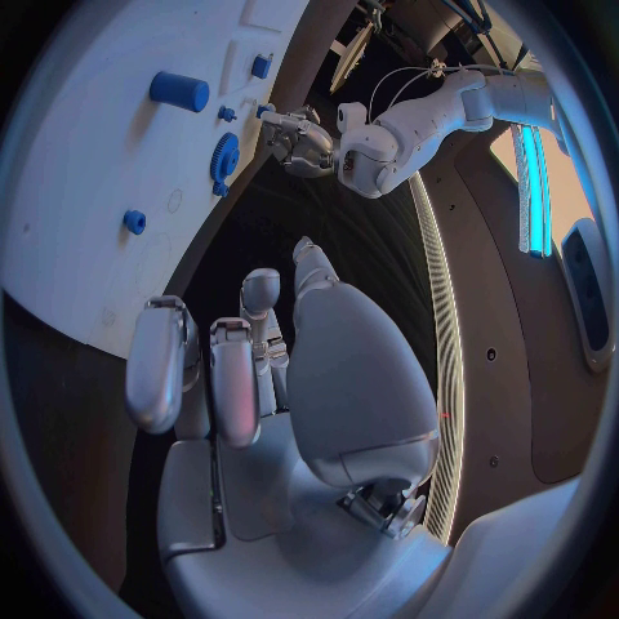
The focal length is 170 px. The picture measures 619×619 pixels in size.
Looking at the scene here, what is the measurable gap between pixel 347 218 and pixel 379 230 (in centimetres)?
34.3

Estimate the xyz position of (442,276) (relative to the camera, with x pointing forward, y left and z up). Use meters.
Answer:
(1.397, -1.369, 0.260)

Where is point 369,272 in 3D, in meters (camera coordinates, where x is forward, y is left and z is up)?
(0.923, -0.358, 0.163)

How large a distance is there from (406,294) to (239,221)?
1.122 meters

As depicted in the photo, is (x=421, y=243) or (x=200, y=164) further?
(x=421, y=243)

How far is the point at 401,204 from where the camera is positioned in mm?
1610

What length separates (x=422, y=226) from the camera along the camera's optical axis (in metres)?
1.768

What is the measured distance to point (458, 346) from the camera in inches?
43.00

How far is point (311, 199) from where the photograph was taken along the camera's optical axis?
0.802m

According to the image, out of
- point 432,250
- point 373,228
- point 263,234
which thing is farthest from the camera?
point 432,250

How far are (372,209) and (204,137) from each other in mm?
1254

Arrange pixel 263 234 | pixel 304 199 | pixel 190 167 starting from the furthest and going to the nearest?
1. pixel 304 199
2. pixel 263 234
3. pixel 190 167

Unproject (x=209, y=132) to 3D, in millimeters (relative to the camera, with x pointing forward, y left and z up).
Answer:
(140, 109, 162)

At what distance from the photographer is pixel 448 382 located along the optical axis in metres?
1.051

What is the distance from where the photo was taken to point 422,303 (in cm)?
123.9

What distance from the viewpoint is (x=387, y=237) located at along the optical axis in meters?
1.165

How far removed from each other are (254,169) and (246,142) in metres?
0.176

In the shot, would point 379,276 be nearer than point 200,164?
No

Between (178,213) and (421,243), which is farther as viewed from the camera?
(421,243)

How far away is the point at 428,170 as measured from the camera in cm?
194.7

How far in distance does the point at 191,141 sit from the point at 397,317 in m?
1.111

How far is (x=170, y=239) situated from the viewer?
6.61 inches

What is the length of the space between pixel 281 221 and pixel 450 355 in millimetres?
1482
